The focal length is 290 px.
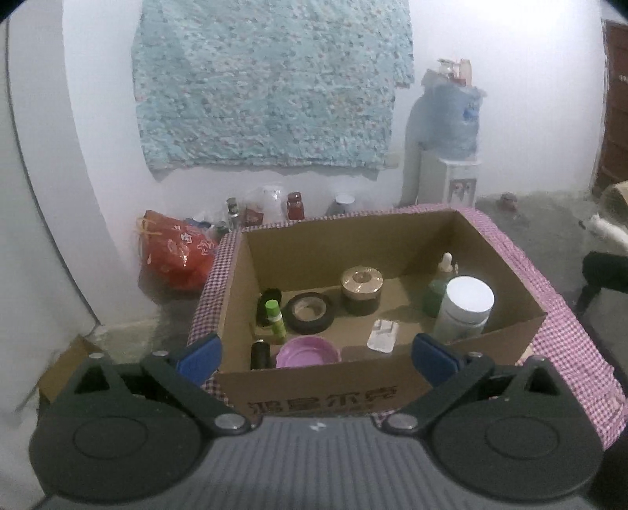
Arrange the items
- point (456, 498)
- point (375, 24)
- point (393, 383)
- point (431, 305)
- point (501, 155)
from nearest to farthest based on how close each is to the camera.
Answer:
point (456, 498), point (393, 383), point (431, 305), point (375, 24), point (501, 155)

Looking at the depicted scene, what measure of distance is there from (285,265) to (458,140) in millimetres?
1357

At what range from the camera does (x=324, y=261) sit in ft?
1.418

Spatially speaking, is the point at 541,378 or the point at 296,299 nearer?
the point at 541,378

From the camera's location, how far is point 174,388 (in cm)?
7.1

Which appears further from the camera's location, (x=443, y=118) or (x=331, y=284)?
(x=443, y=118)

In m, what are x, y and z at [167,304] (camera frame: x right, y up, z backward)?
(-0.634, -0.156, -1.129)

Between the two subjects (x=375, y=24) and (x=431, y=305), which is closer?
(x=431, y=305)

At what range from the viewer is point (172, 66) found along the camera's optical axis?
101.6 centimetres

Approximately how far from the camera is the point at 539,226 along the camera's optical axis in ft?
4.926

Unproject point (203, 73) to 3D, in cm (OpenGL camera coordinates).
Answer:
(-53.2, 91.7, -107.9)

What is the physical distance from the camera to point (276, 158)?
1427 mm

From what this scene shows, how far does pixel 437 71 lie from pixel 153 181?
5.337 ft

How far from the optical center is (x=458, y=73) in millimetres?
1174

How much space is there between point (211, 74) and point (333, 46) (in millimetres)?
605

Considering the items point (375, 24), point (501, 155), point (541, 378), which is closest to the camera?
point (541, 378)

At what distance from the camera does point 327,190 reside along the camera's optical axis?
5.255 feet

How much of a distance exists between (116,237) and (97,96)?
1.842ft

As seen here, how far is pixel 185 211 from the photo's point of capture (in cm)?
147.8

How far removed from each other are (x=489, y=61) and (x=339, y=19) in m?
0.937

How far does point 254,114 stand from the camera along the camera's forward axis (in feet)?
4.167

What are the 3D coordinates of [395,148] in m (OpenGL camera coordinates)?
(0.443, 0.673, -1.519)

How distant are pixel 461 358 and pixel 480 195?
2.038 metres
